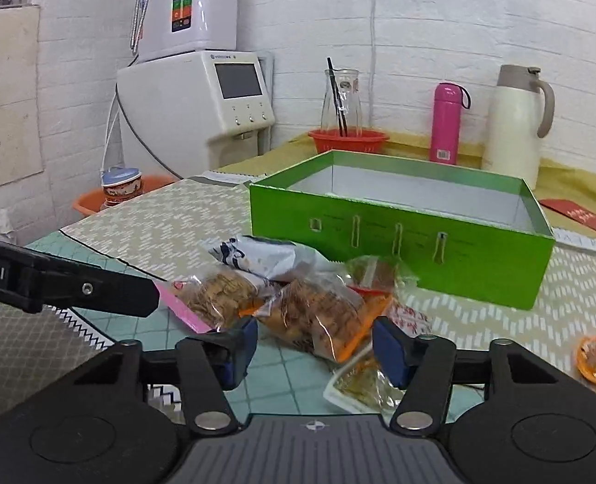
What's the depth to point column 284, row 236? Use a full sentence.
From where the picture was taken, point column 284, row 236 is about 32.7 cm away.
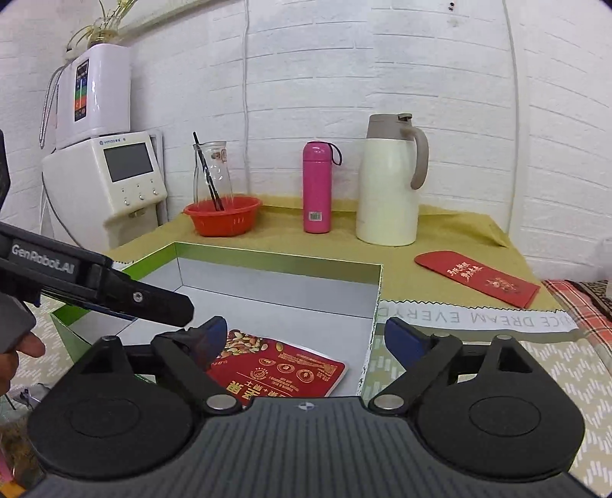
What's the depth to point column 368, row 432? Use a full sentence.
From where the picture was taken, point column 368, row 432 is about 4.7 cm away.
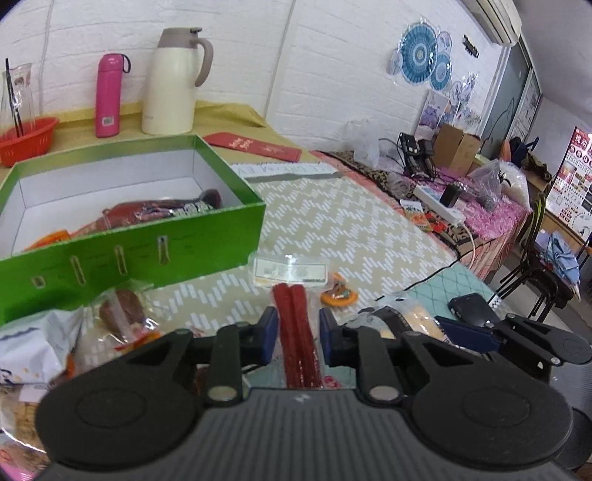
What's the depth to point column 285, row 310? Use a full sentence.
From where the picture was taken, point column 285, row 310 is about 15.1 cm away.
